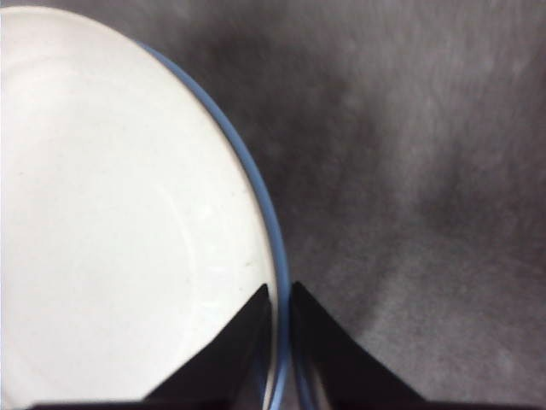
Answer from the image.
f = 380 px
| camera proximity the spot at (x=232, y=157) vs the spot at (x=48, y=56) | spot at (x=232, y=157) |
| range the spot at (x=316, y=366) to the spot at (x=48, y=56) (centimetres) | 16.7 |
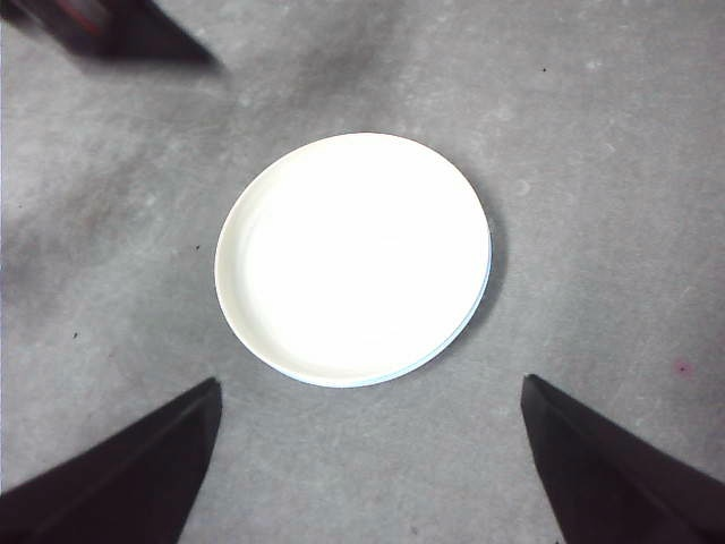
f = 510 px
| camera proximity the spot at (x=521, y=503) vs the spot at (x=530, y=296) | spot at (x=521, y=503) |
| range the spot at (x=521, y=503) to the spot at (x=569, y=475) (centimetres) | 23.4 |
